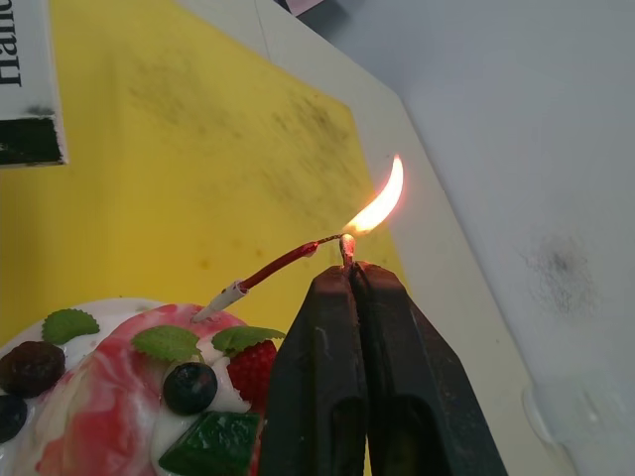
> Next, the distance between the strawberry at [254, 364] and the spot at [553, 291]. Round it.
0.55 m
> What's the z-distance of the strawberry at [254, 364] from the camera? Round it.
0.12 m
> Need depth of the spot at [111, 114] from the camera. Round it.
0.24 m
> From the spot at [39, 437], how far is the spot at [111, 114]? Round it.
0.19 m
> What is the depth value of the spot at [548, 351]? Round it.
0.53 m
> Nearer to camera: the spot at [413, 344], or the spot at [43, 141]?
the spot at [413, 344]
